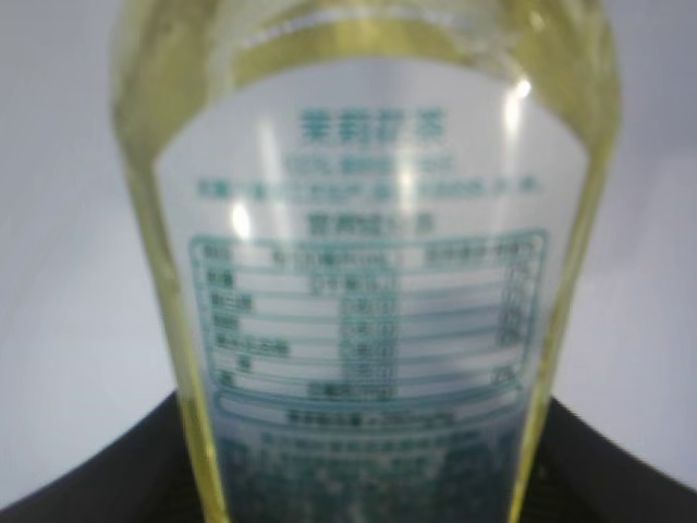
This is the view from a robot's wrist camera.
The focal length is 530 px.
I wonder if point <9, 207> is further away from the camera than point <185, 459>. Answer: yes
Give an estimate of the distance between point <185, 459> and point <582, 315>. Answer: 17.5 centimeters
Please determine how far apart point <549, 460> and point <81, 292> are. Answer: 20.5 centimeters
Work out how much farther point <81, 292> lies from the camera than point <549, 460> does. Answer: 15.0 centimeters
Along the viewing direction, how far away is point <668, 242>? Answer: 19.9 centimeters
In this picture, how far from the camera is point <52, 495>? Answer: 6.6 centimeters
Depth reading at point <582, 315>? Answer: 21.0 centimeters
